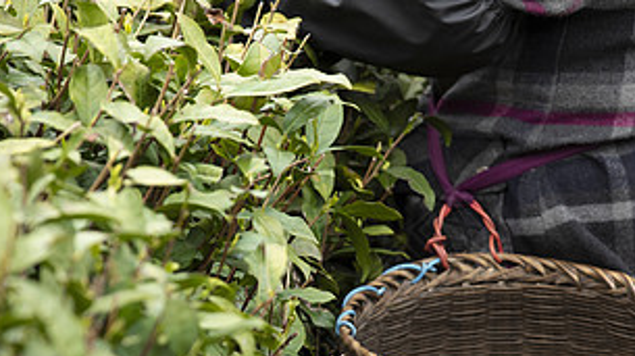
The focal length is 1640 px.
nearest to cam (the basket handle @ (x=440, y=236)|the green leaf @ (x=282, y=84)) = The green leaf
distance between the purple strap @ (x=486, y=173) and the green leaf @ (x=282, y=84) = 0.4 m
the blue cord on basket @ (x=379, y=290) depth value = 1.3 m
